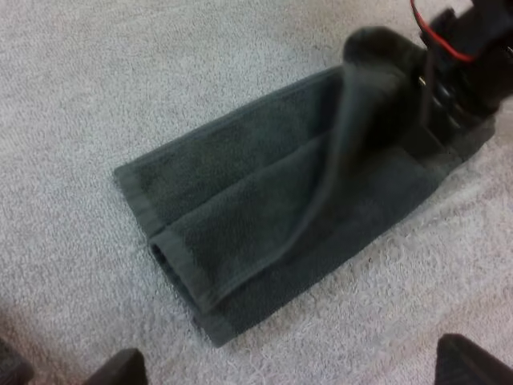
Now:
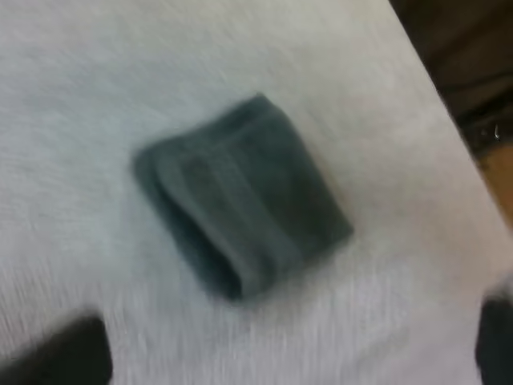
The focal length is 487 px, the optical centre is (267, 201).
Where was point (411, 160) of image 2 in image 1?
out of view
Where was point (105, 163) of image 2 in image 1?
[238, 74]
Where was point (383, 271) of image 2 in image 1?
out of view
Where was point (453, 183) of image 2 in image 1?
out of view
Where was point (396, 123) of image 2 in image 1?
out of view
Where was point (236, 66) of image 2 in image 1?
out of view
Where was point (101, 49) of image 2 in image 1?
out of view
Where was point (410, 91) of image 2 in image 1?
out of view
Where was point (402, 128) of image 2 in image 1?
out of view
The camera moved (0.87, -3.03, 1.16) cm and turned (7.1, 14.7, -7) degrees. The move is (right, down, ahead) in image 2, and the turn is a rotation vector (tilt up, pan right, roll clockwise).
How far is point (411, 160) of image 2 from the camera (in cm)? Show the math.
Match in image 1: out of view, so can't triangulate
Estimated depth ≈ 54.0 cm
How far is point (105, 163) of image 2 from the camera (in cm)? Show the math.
Match in image 1: (238, 74)
Lens distortion: small
With the camera's turn undone = (238, 74) rotated by (-7.1, -14.7, 7) degrees = (123, 122)
Shift in y = 122 - 163 = -41 px
Pixels from centre = 122 - 201 = -79 px
Depth = (focal length · move down - pixels from centre · move ahead) / shift = (487 · (-3.03) - (-79) · 1.16) / (-41) = (-1475.61 - (-91.64)) / (-41) = -1383.97 / (-41) = 33.8 cm
